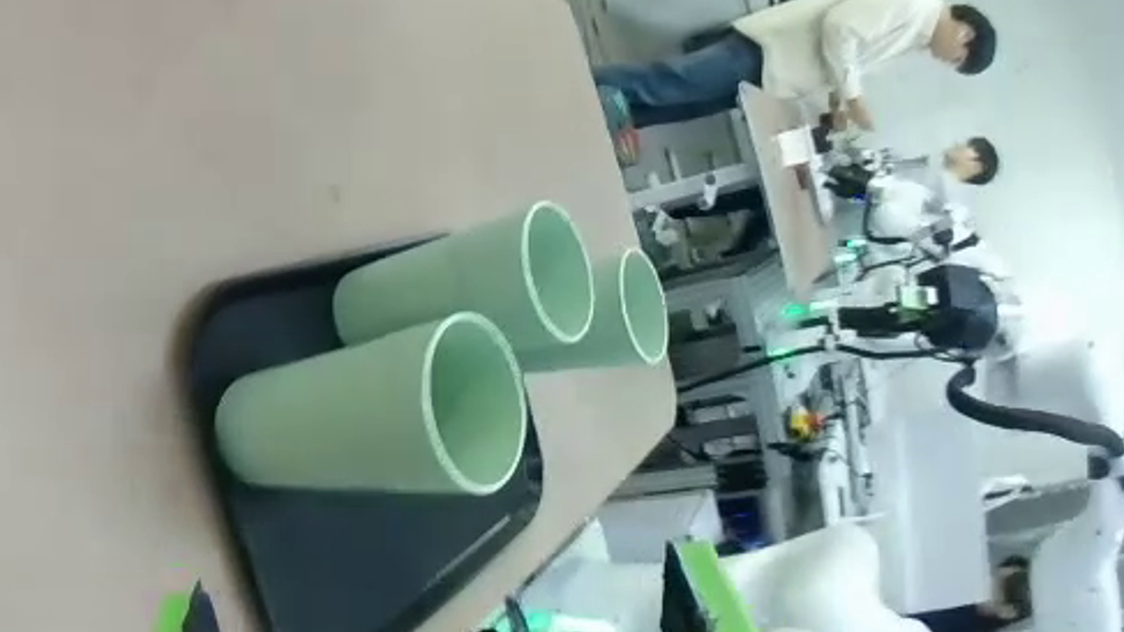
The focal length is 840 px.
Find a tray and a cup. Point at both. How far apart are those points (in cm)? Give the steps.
Tray: at (349, 570), depth ≈ 51.5 cm
Cup: at (416, 409), depth ≈ 36.6 cm
Gap in the image plane ≈ 14.3 cm
Depth gap = 51.5 - 36.6 = 14.9 cm
Total distance = √(gap in the image plane² + depth gap²) = √(14.3² + 14.9²) = 20.7 cm
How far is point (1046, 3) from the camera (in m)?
3.895
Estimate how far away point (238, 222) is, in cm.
50.4
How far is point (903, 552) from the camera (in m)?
2.202
